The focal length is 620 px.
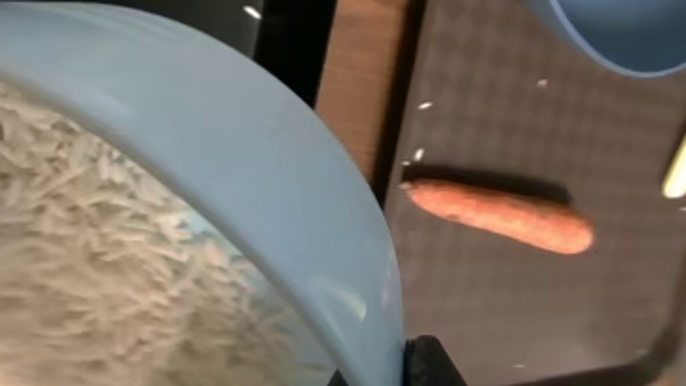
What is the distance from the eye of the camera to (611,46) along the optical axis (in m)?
0.302

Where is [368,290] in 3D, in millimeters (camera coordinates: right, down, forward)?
(4, 13, 86)

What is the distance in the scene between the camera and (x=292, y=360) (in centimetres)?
12.5

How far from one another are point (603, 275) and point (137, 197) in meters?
0.354

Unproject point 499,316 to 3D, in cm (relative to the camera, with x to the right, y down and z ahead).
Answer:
(9.1, 7.2, 35.7)

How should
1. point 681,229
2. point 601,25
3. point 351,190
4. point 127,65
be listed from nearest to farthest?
1. point 127,65
2. point 351,190
3. point 601,25
4. point 681,229

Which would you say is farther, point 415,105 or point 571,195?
point 571,195

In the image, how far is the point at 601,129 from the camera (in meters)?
0.360

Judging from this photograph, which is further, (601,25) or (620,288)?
(620,288)

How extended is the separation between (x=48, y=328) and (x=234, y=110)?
0.221ft

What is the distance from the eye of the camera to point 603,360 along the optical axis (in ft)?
1.387

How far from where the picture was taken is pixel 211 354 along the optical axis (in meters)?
0.128

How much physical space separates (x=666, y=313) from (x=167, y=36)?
0.457m

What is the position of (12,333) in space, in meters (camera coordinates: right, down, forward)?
(-0.064, 0.027, 0.126)

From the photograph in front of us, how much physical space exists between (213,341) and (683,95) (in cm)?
38.0

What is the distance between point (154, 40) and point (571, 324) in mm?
366

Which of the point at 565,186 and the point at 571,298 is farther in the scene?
the point at 571,298

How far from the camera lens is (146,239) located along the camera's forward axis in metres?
0.121

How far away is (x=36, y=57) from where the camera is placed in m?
0.071

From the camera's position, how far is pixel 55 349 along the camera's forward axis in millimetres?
127

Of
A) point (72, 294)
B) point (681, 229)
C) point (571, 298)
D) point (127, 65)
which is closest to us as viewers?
point (127, 65)

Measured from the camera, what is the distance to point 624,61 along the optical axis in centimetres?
29.0

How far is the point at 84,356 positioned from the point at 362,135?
0.568 feet
